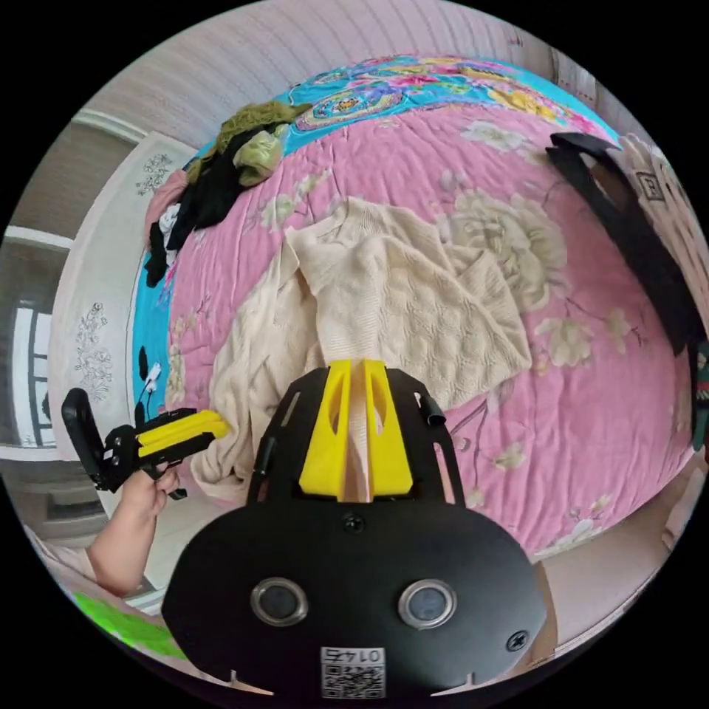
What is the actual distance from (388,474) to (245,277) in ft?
1.090

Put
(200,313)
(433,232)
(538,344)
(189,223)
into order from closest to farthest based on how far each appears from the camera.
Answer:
(538,344), (433,232), (200,313), (189,223)

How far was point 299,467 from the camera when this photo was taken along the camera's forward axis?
2.47 inches

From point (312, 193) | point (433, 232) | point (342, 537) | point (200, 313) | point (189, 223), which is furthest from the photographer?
point (189, 223)

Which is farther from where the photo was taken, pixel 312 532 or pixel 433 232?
pixel 433 232

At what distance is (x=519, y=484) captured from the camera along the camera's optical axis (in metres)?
0.144

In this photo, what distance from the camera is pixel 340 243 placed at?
219mm

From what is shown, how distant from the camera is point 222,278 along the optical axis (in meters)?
0.313

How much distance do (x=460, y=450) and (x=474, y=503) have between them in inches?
2.58

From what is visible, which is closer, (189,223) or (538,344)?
(538,344)

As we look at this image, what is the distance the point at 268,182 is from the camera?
31.6cm

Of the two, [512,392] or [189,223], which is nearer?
[512,392]

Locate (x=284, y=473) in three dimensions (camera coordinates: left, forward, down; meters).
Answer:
(0.022, 0.061, 0.037)

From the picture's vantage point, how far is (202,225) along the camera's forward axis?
15.32 inches

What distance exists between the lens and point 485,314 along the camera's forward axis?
16.2 cm

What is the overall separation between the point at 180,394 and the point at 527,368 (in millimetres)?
554

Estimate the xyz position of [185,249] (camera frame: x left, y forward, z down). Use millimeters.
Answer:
(488, 432, -323)

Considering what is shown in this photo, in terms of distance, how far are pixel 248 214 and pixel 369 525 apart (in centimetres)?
47.6

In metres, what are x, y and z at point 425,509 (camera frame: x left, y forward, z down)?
(-0.020, 0.046, 0.041)

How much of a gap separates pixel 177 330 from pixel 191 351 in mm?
110

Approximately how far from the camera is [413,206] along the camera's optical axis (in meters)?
0.211

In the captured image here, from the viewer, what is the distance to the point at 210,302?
1.031ft

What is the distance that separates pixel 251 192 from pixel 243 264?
0.220m
